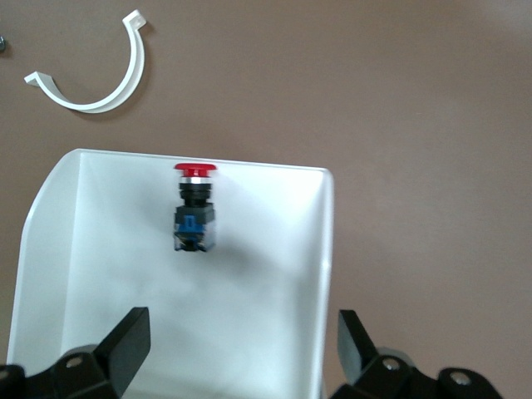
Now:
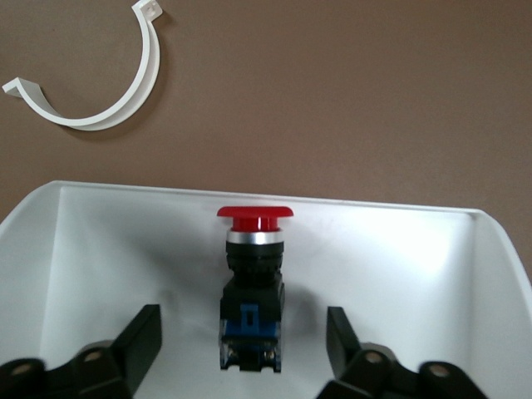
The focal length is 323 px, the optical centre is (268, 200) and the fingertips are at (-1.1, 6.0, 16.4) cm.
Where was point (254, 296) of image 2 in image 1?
[192, 211]
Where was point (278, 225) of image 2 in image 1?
[209, 174]
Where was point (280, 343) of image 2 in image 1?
[206, 237]
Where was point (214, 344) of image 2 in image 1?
[171, 237]
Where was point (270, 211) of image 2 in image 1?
[203, 166]
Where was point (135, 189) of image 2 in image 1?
[128, 155]
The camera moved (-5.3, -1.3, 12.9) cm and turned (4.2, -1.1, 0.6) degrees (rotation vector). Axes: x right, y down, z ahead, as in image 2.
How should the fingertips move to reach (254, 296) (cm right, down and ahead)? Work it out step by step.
In image 1: (192, 211)
Lens distortion: small
Corrected for the turn = (192, 211) rotated by (-4.2, 1.1, -0.6) degrees = (198, 235)
Shift in y = 235 − 296 = -61 px
Pixels from centre = 235 − 200 = 35 px
Depth = (focal length × move down − pixels from centre × move ahead) / shift = (323 × (-1.3) − 35 × 12.9) / (-61) = (-419.9 − 451.5) / (-61) = -871.4 / (-61) = 14.3 cm
Right of the camera = (x − centre x) × depth / focal length = (254 − 268) × 14.3 / 323 = -0.6 cm
Down from the camera = (y − centre y) × depth / focal length = (296 − 200) × 14.3 / 323 = 4.3 cm
From the fingertips = (right, down, depth) − fingertips = (-0.6, 4.3, 14.3) − (-1.1, 6.0, 16.4) = (0.5, -1.7, -2.1) cm
Is that point where the fingertips would close? no
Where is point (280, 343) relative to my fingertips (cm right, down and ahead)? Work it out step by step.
In image 1: (206, 237)
Lens distortion: small
Corrected for the turn = (206, 237) rotated by (-4.2, 1.1, -0.6) degrees = (212, 262)
Shift in y = 262 − 343 = -81 px
Pixels from centre = 262 − 200 = 62 px
Depth = (focal length × move down − pixels from centre × move ahead) / shift = (323 × (-1.3) − 62 × 12.9) / (-81) = (-419.9 − 799.8) / (-81) = -1219.7 / (-81) = 15.1 cm
Right of the camera = (x − centre x) × depth / focal length = (280 − 268) × 15.1 / 323 = 0.6 cm
Down from the camera = (y − centre y) × depth / focal length = (343 − 200) × 15.1 / 323 = 6.7 cm
From the fingertips = (right, down, depth) − fingertips = (0.6, 6.7, 15.1) − (-1.1, 6.0, 16.4) = (1.7, 0.7, -1.3) cm
Is that point where the fingertips would close? yes
